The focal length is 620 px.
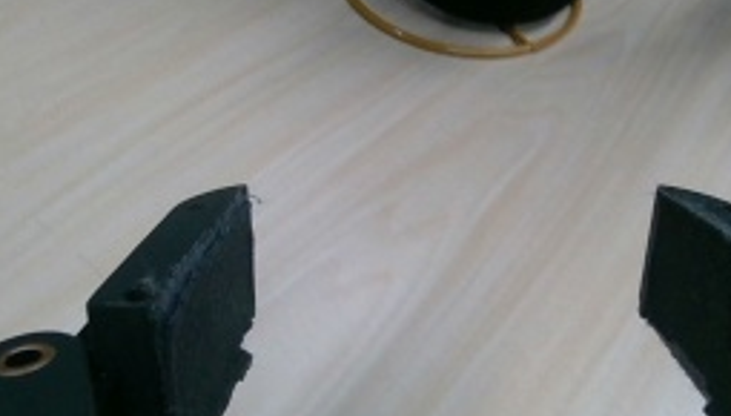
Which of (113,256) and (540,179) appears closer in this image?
(113,256)

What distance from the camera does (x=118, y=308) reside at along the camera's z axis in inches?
2.70

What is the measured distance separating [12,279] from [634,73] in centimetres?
33.5

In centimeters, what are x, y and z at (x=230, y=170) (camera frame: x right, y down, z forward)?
(-6.2, -1.7, 29.0)

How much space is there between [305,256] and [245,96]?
103 mm

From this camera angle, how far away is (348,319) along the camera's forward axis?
0.813 feet

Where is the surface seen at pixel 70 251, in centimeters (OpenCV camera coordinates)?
(-12.0, 1.7, 25.8)

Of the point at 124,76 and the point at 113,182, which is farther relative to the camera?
the point at 124,76

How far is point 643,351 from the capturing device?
0.248 meters

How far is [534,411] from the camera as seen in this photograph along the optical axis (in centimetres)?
23.0

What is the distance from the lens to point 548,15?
38.0 centimetres

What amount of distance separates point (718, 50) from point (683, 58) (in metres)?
0.030

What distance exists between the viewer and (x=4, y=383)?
6.3 centimetres

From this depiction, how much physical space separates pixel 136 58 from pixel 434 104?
0.160 m

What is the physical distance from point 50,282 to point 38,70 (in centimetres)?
13.0

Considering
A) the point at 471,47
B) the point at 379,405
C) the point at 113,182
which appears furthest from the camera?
the point at 471,47

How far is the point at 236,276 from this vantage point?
0.093 m

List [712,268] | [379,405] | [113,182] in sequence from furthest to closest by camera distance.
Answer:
[113,182], [379,405], [712,268]

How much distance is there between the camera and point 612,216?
0.290m

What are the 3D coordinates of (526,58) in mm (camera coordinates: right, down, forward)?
(95, -88, 359)

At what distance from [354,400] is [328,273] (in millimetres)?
54

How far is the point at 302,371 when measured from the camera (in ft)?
0.768

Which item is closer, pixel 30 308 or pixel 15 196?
pixel 30 308
